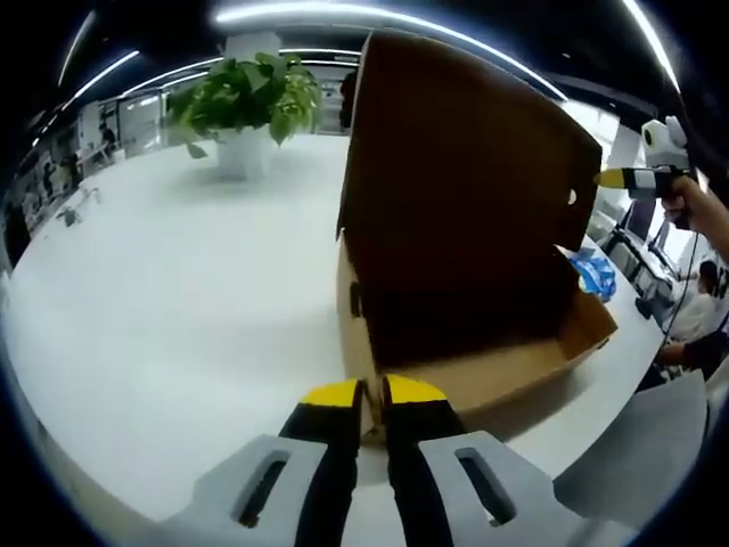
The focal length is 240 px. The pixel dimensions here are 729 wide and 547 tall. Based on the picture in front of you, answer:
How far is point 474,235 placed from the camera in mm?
225

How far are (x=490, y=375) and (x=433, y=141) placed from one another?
21.9cm

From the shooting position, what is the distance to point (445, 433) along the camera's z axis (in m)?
0.063

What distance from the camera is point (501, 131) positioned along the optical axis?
177mm

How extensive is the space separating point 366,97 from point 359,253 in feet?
0.433

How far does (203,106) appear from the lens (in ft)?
0.952

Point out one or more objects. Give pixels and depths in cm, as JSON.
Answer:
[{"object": "shoe box", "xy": [478, 343], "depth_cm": 22.7}]

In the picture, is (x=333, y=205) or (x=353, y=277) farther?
(x=333, y=205)

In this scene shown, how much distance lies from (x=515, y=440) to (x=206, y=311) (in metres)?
0.336

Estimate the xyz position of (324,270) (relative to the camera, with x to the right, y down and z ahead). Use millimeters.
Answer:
(-60, -1, 288)

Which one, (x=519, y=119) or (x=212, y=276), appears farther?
(x=212, y=276)

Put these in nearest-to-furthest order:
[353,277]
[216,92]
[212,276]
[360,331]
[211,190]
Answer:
[360,331]
[353,277]
[212,276]
[216,92]
[211,190]

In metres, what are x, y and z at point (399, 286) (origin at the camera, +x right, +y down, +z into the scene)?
(0.026, 0.015, 0.242)

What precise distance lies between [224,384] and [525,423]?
0.931 ft

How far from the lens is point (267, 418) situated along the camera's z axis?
150mm

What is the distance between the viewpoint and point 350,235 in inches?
7.80

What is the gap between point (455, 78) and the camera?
144mm

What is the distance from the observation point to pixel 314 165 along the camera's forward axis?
0.578 metres
